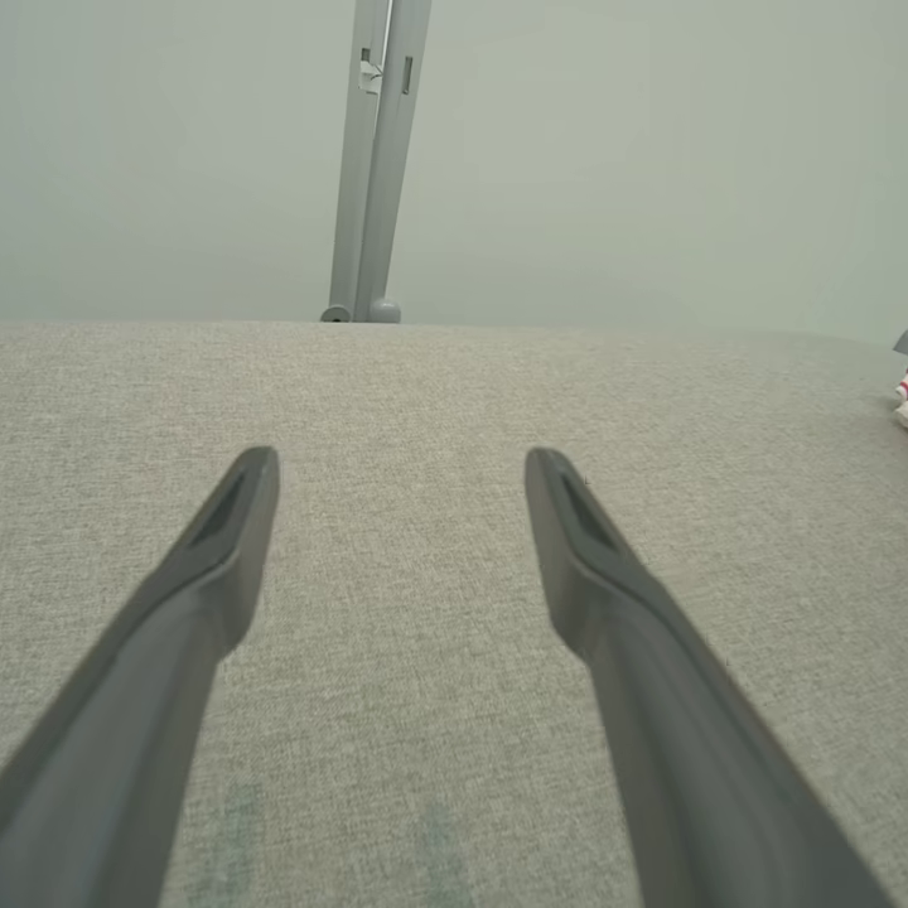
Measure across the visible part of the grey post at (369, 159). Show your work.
Real size ≈ 6.9 cm
Edges: (341, 157), (405, 163)
Apparent size = √((405 − 341)² + (163 − 157)²) = 64 px
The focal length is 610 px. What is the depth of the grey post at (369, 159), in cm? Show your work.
Depth = focal length × real size ÷ apparent size = 610 × 6.9 ÷ 64 = 65.8 cm
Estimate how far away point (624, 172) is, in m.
0.724
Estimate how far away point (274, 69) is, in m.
0.567
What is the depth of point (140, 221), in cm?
60.7
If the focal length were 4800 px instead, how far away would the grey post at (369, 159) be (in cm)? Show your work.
Depth = focal length × real size ÷ apparent size = 4800 × 6.9 ÷ 64 = 517.5 cm
